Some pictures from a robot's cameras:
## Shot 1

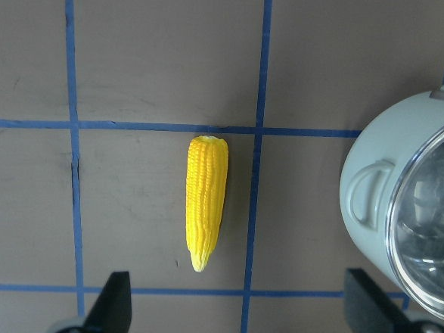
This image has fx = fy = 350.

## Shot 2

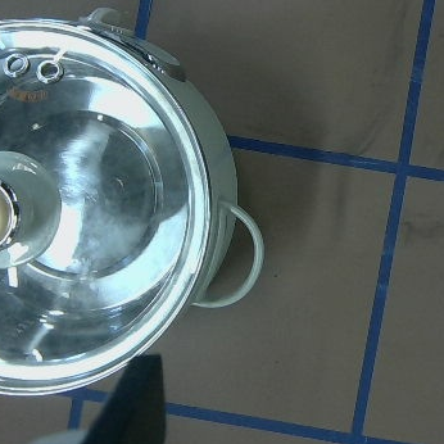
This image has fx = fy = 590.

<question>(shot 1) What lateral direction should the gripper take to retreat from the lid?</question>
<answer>Left</answer>
